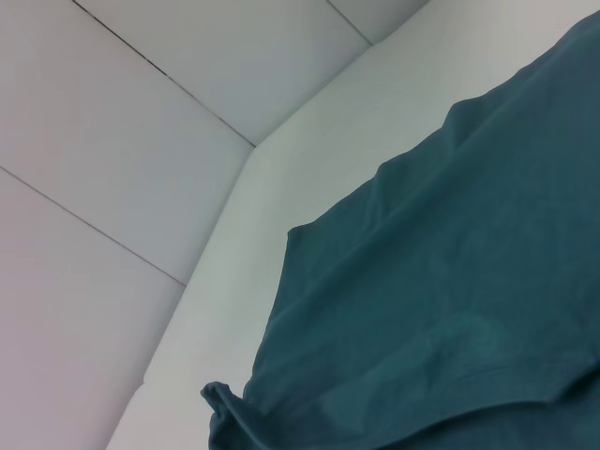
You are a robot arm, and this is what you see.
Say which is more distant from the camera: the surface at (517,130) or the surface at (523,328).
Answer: Of the pair the surface at (517,130) and the surface at (523,328), the one farther out is the surface at (517,130).
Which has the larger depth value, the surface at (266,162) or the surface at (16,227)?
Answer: Comparing how far the surface at (266,162) and the surface at (16,227) are from the camera, the farther is the surface at (266,162).
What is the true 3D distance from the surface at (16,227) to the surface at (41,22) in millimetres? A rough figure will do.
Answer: The surface at (16,227) and the surface at (41,22) are 387 millimetres apart.
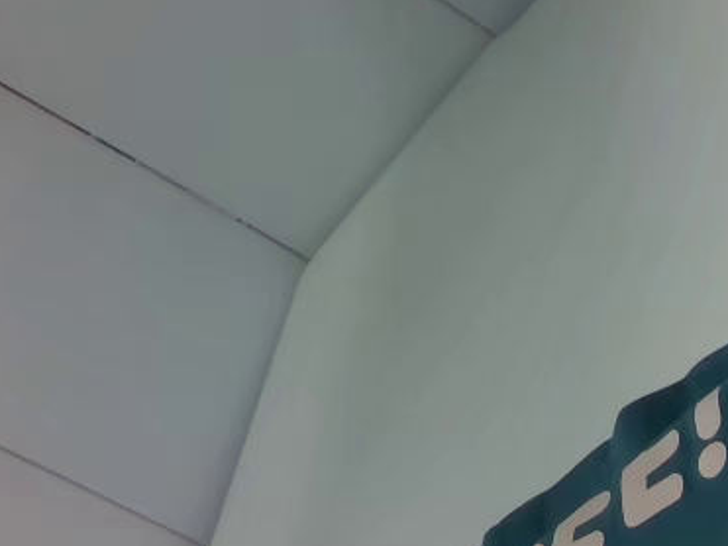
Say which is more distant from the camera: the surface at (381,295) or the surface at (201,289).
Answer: Of the pair the surface at (381,295) and the surface at (201,289), the one farther out is the surface at (201,289).
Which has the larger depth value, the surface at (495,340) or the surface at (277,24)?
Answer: Comparing how far the surface at (495,340) and the surface at (277,24) are from the camera, the farther is the surface at (277,24).
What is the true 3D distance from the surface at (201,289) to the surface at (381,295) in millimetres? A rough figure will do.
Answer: The surface at (201,289) and the surface at (381,295) are 311 millimetres apart.
